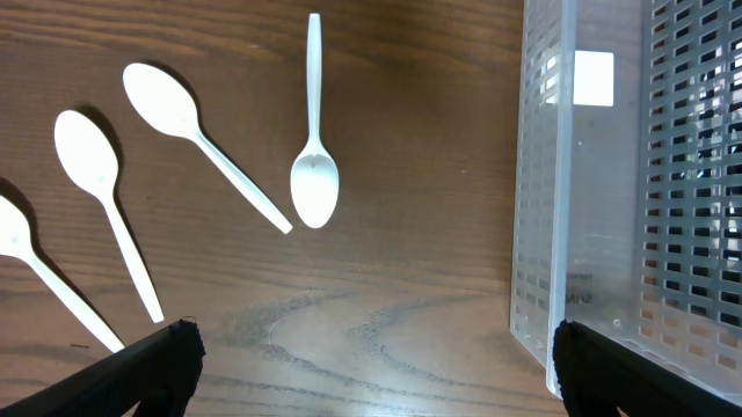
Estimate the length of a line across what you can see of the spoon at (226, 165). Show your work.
True size ~ 17.5 cm
Opposite edges: (127, 66), (290, 229)
Size in the image = sqrt((290 - 127)**2 + (229 - 66)**2) = 231 px
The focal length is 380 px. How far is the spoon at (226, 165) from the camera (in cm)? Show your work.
Distance from the camera = focal length * true size / size in the image = 380 * 17.5 / 231 = 28.8 cm
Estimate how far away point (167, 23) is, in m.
0.29
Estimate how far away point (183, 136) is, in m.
0.29
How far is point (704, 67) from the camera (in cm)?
25.9
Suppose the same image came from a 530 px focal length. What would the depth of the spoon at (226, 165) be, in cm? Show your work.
Distance from the camera = focal length * true size / size in the image = 530 * 17.5 / 231 = 40.2 cm
